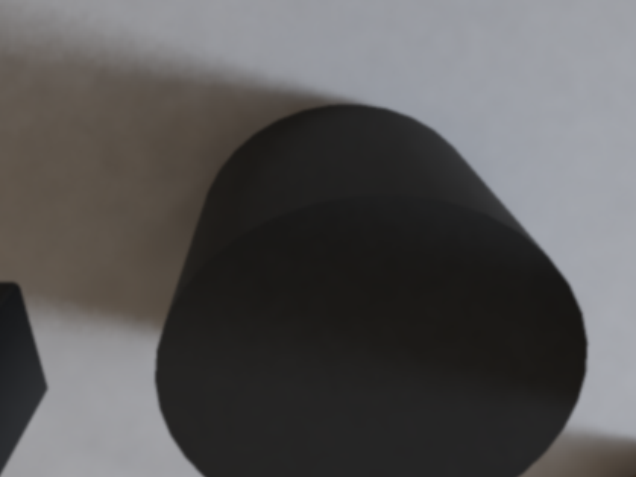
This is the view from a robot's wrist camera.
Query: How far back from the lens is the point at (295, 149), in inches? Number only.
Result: 3.4
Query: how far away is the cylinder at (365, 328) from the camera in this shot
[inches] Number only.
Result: 3.0
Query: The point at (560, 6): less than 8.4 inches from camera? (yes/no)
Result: yes
